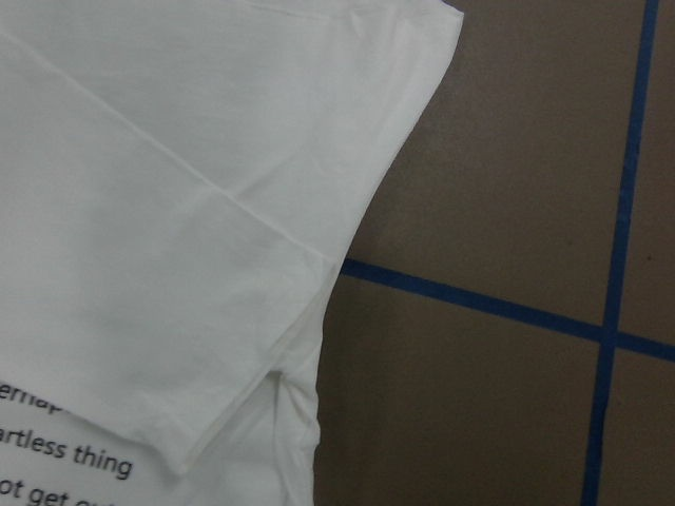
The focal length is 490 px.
The surface at (166, 186) appears at a camera distance of 26 centimeters.
Looking through the camera, the surface at (195, 23) is about 28 centimeters away.
The surface at (248, 51) sits 28 centimeters from the camera.
The camera is separated from the surface at (135, 168) by 26 centimeters.
Between the surface at (50, 273) and the surface at (593, 177), the one lying at greater depth is the surface at (593, 177).
